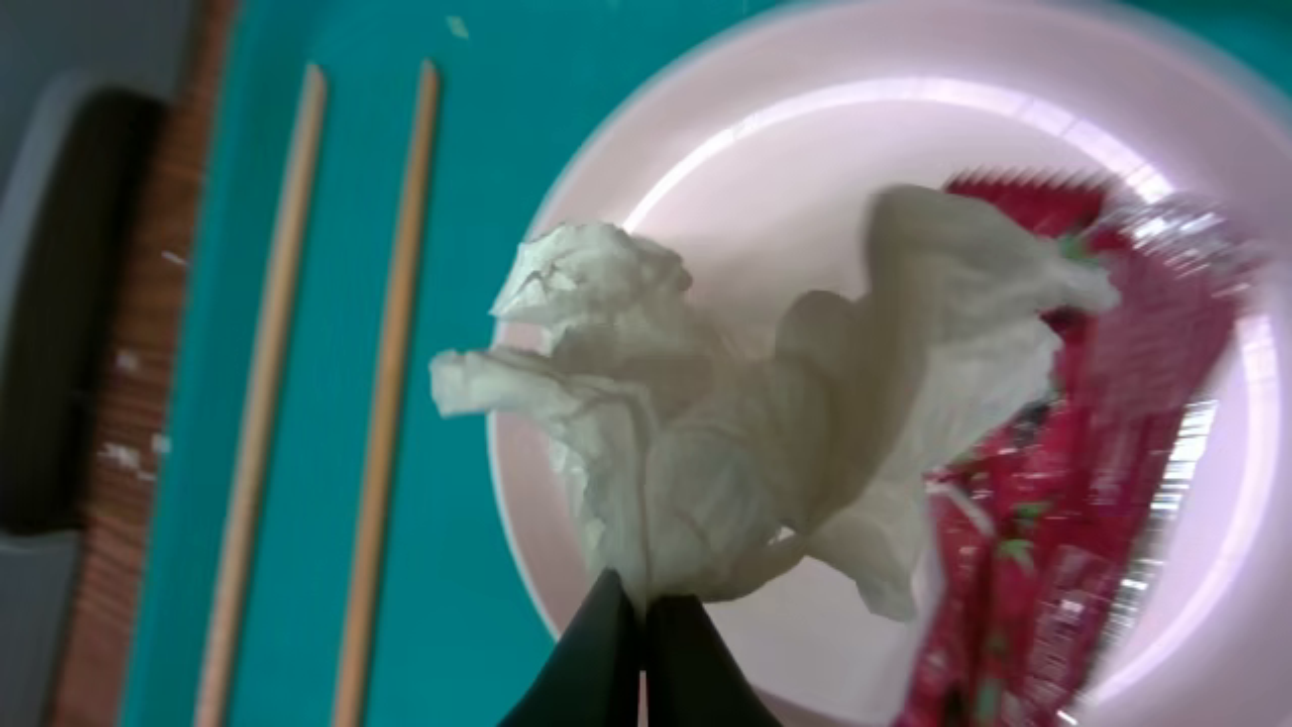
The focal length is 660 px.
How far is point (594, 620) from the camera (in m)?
0.075
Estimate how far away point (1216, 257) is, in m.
0.126
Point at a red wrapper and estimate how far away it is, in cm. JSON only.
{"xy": [1042, 501], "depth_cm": 13.1}
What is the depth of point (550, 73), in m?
0.185
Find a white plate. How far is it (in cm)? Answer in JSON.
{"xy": [844, 99], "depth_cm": 15.3}
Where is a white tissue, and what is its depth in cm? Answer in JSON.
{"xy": [804, 475], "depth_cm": 10.7}
